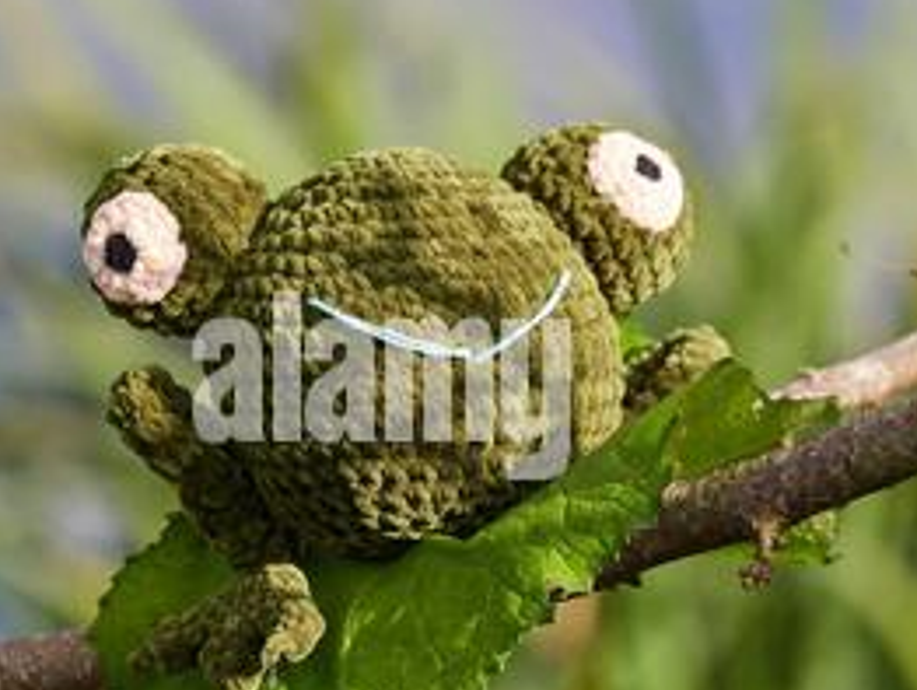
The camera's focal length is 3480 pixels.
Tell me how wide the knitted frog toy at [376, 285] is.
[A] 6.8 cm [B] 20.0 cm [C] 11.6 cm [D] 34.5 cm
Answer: C
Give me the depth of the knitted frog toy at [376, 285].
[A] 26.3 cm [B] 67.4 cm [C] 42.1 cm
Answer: B
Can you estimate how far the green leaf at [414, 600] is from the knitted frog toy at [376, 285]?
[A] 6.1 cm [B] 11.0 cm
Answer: A
